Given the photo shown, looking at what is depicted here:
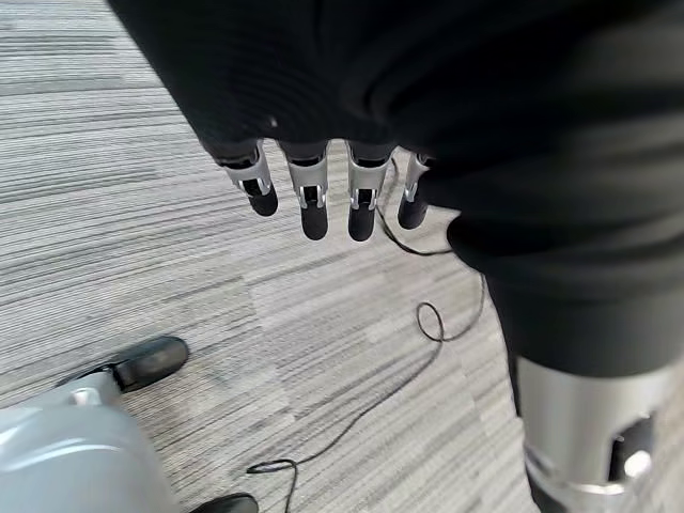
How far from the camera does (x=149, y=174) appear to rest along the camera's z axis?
0.572 meters

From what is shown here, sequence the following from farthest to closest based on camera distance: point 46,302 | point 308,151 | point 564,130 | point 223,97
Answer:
point 46,302 → point 308,151 → point 223,97 → point 564,130

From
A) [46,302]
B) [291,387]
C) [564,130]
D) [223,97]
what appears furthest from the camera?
[291,387]

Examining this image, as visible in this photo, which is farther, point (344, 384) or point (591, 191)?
point (344, 384)

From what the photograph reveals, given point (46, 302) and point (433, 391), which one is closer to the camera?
point (46, 302)

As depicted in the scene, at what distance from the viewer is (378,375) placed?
29.56 inches

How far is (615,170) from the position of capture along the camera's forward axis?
0.151ft

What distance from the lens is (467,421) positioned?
2.864 feet

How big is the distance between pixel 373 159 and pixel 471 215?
0.243ft

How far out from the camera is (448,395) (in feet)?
2.783

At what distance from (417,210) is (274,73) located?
111 millimetres

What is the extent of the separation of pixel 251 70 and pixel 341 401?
0.703 m

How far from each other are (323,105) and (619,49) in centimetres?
4.8

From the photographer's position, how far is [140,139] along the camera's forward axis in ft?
1.880

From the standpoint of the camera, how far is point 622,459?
0.256 ft

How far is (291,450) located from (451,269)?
57.9 cm

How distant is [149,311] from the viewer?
21.50 inches

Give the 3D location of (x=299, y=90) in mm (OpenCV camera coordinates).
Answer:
(-9, -36, 65)

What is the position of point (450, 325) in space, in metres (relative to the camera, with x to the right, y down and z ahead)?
(0.267, 0.127, 0.876)

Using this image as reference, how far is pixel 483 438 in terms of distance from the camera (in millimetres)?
894

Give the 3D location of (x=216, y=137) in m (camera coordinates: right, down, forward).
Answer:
(-0.035, -0.037, 0.089)

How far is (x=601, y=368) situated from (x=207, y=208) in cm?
63.6

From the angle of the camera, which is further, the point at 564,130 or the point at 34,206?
the point at 34,206
